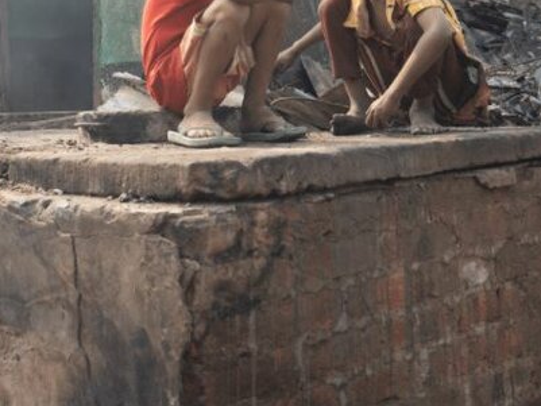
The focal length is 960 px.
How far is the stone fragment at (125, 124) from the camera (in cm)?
320.3
